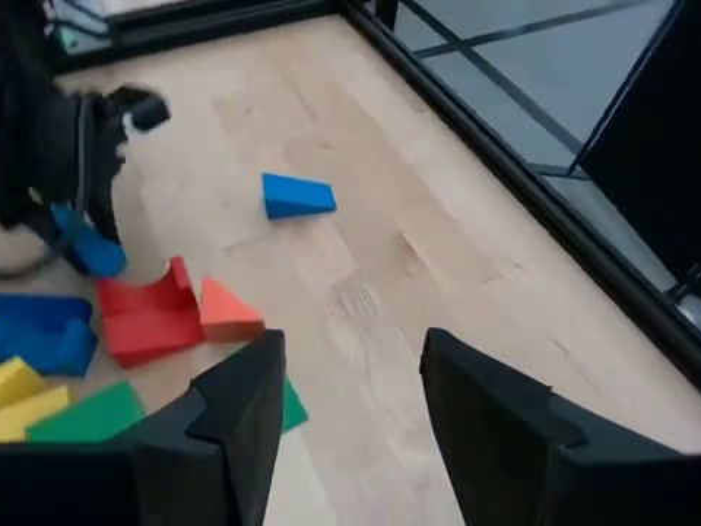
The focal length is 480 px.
Is the blue block at (294, 196) to the gripper's left or to its right? Answer: Left.
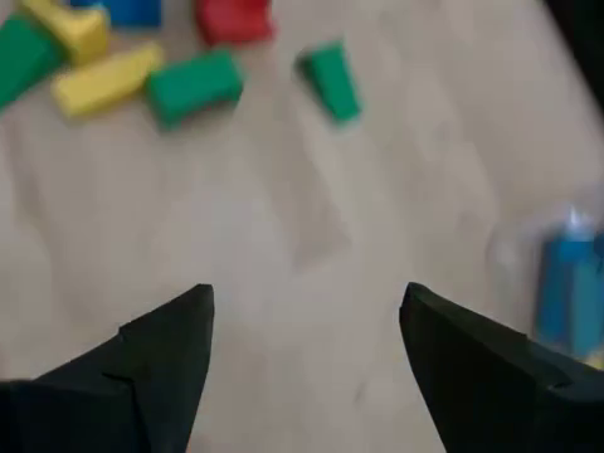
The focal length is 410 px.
Is the yellow block at (88, 88) to the gripper's left or to its right? Answer: Left.
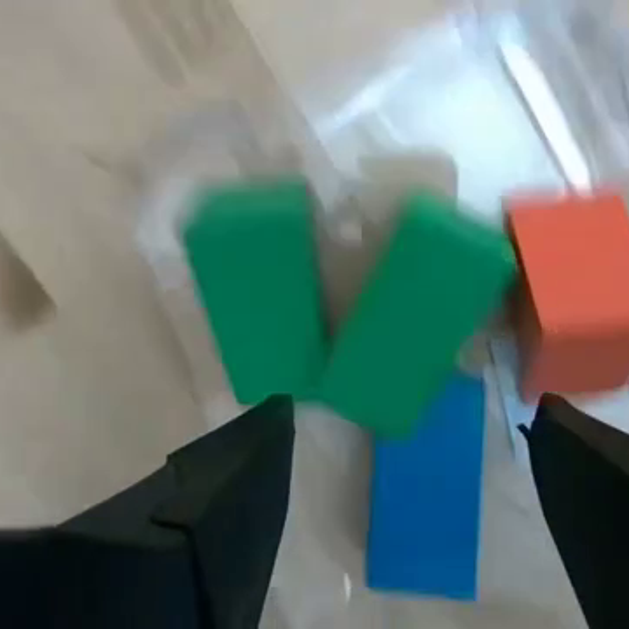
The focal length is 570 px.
Is the red block at (593, 317) to the gripper's left or to its right? Answer: Right.
